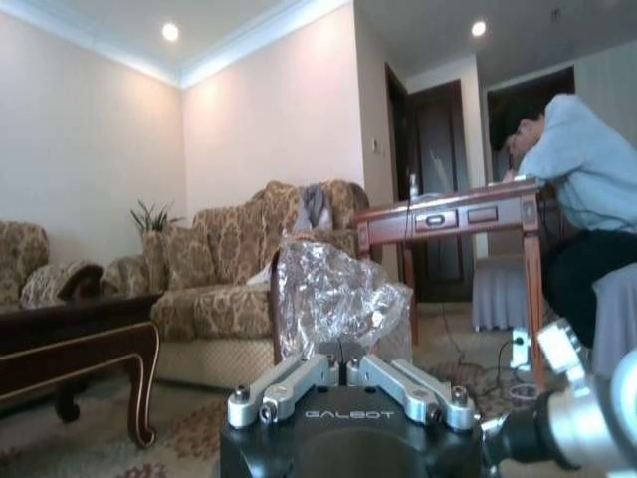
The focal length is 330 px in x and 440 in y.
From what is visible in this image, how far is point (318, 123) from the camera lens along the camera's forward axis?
3210mm

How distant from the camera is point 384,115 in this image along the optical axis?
11.543 feet

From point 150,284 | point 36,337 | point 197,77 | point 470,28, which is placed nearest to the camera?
point 36,337

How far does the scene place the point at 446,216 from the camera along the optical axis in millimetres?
1583

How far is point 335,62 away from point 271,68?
2.631ft

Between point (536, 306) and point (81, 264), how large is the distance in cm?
278.1

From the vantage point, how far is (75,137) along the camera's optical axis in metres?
3.109

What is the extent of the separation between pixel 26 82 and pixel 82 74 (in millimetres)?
488

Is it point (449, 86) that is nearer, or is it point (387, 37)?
point (387, 37)

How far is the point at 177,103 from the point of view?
421.5cm

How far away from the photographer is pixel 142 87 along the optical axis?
3804mm

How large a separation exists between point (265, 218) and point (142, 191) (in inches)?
77.27

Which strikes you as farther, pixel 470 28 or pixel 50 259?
pixel 470 28

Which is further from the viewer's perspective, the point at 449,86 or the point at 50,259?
the point at 449,86

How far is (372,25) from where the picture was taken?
3.397 m

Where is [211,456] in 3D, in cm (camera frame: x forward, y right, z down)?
(127.9, -44.1, 63.8)

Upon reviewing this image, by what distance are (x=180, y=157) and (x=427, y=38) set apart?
10.461 ft

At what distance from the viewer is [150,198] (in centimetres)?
373.1

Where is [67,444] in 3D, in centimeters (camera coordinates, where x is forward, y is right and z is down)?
(150.8, -119.7, 71.2)

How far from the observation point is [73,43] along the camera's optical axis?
3.187 meters

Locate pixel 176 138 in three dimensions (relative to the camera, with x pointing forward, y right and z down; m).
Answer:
(4.156, -1.876, -0.996)

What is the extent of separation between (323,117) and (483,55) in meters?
2.264

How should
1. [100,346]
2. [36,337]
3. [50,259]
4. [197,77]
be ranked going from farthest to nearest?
[197,77] → [50,259] → [100,346] → [36,337]
